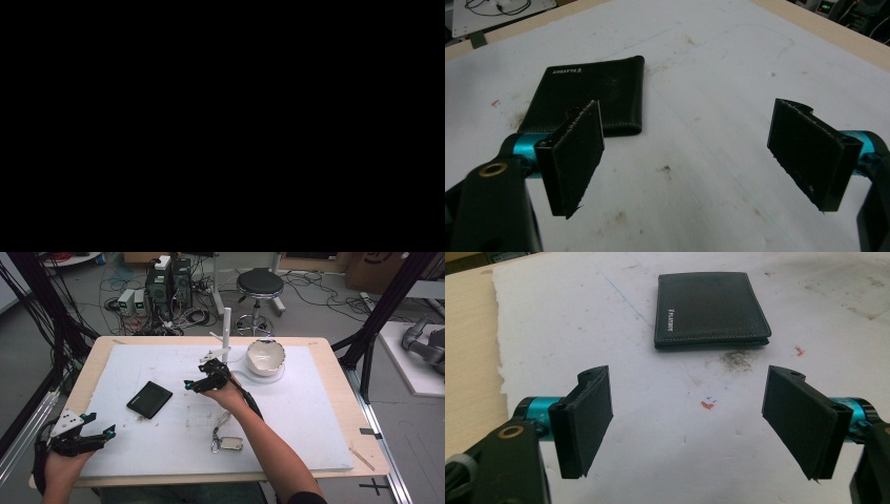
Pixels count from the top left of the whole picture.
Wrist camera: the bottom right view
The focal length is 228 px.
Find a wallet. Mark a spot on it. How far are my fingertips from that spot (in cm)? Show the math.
Where the fingertips would meet: at (688, 390), depth ≈ 11.2 cm
Wallet: at (711, 309), depth ≈ 21.2 cm
Ahead = object depth - fingertip depth = 21.2 - 11.2 = 10.0 cm
Right of the fingertips ≈ 3.1 cm
Down from the fingertips ≈ -7.0 cm
Straight-line distance = √(ahead² + right² + down²) = √(10.0² + 3.1² + (-7.0)²) = 12.6 cm
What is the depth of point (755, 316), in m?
0.20
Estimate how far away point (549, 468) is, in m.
0.13
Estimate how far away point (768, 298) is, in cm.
24.5
